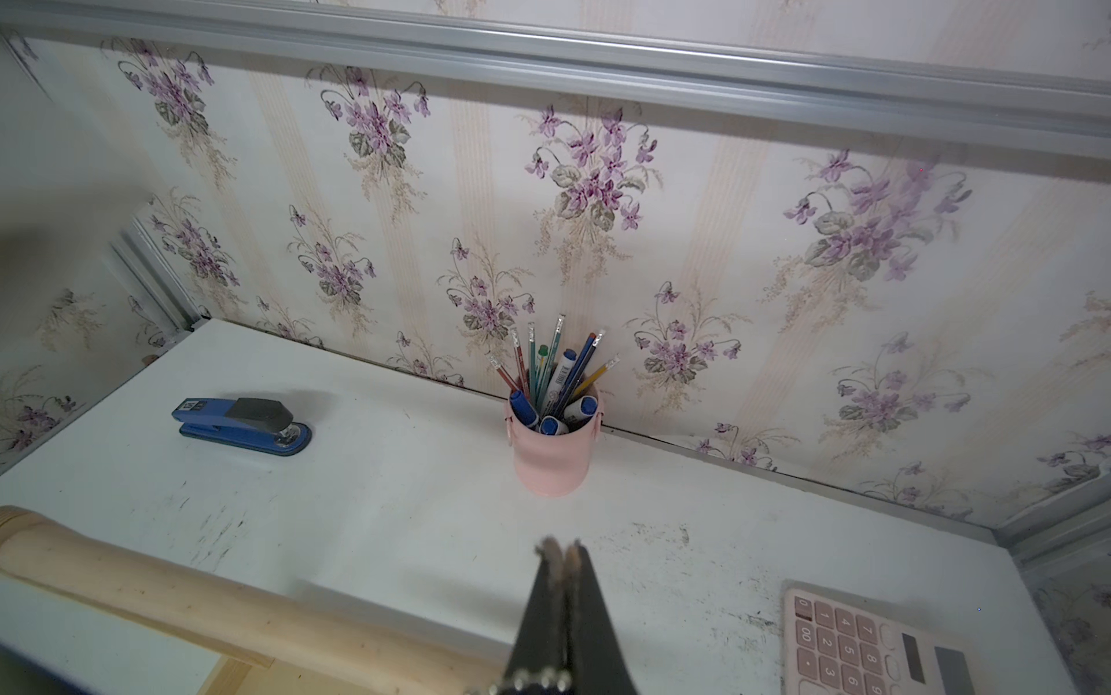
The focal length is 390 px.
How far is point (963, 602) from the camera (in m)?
0.395
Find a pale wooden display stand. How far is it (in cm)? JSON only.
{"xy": [291, 647], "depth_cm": 15.0}
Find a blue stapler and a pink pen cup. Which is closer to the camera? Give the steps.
Blue stapler: pixel (252, 423), depth ≈ 44.3 cm
Pink pen cup: pixel (550, 459), depth ≈ 39.8 cm
Comparison: 39.8 < 44.3
Answer: pink pen cup
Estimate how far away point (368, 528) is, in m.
0.416
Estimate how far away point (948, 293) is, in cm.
33.2
